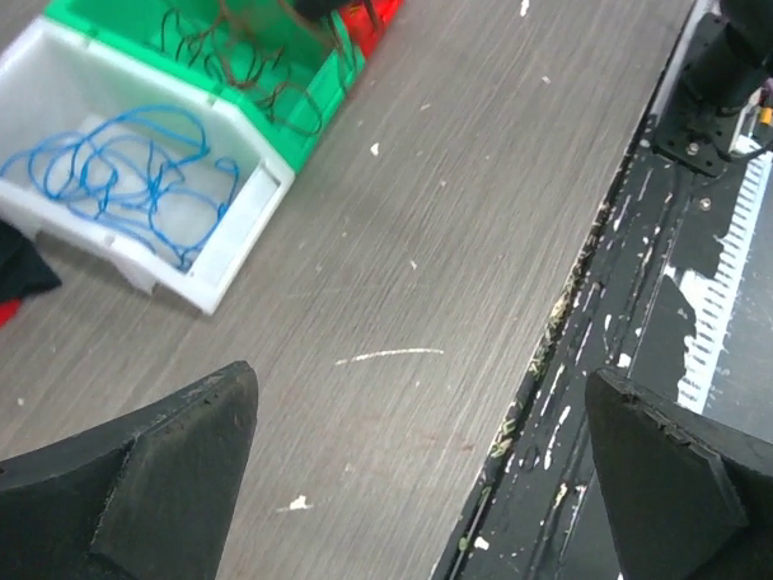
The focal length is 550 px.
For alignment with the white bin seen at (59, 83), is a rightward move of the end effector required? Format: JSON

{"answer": false}

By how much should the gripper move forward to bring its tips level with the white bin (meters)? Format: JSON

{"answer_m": 0.273}

